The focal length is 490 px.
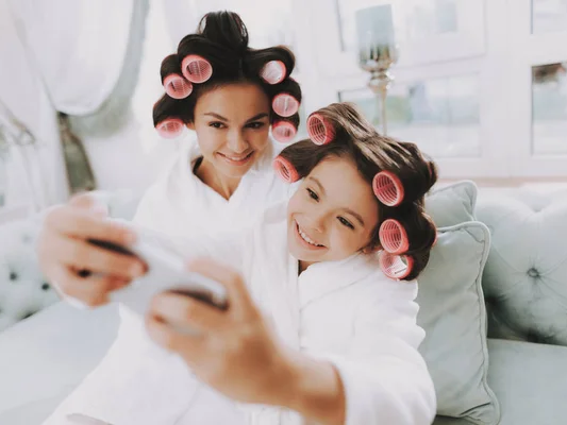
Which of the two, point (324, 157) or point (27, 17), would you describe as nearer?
point (324, 157)

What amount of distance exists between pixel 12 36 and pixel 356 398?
1.28 metres

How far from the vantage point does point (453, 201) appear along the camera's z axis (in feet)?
2.40

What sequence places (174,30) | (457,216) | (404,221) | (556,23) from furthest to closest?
(174,30)
(556,23)
(457,216)
(404,221)

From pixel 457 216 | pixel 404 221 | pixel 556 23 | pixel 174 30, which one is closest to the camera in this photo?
pixel 404 221

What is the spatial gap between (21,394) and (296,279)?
0.58 metres

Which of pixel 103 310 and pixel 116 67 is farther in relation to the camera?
pixel 116 67

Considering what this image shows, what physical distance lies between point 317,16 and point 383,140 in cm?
82

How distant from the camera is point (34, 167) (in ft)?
4.16

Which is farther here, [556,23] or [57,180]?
[57,180]

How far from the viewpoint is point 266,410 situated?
1.51 feet

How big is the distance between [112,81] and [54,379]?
0.76m

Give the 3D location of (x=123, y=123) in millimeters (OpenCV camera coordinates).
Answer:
(-427, -238, 1311)

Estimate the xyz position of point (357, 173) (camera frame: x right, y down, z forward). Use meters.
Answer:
(0.07, -0.04, 0.47)

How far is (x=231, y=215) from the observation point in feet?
2.15

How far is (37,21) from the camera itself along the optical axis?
1.24m

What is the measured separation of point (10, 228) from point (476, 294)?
2.96ft

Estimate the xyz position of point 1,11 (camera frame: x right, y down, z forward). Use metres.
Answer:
(-0.67, -0.48, 1.17)

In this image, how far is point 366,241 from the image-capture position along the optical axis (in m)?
0.49

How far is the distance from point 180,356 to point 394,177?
26 cm

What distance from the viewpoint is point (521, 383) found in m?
0.70

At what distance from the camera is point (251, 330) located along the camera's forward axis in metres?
0.22

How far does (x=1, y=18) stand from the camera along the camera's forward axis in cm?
118
